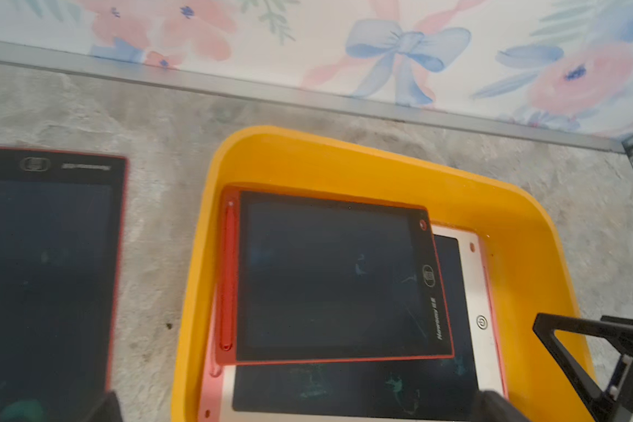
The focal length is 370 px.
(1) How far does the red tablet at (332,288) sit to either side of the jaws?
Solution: It comes to 3.2 cm right.
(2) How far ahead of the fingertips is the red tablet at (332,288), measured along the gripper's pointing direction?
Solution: 20.6 cm.
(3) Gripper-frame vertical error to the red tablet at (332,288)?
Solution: Shift 13.6 cm down.
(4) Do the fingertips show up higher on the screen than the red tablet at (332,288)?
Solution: No.
